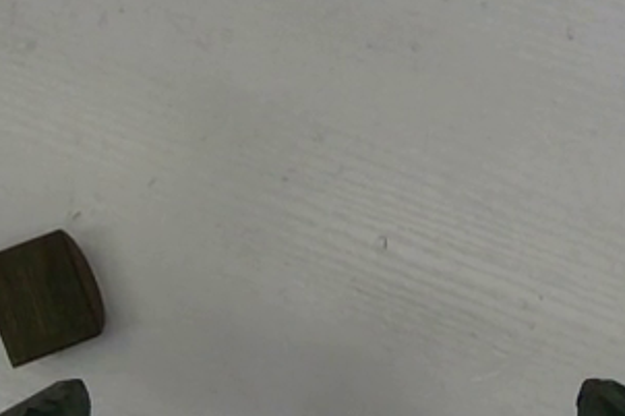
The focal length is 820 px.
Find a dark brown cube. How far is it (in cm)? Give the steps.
Location: (36, 282)
Endpoints: (23, 242), (63, 349)
Size in pixels = √((63 - 23)² + (349 - 242)²) = 114 px
Real size ≈ 3.5 cm
Distance = focal length × real size / size in pixels = 820 × 3.5 / 114 = 25.2 cm
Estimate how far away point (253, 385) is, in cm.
26.2
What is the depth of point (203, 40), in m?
0.263
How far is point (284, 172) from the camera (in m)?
0.263
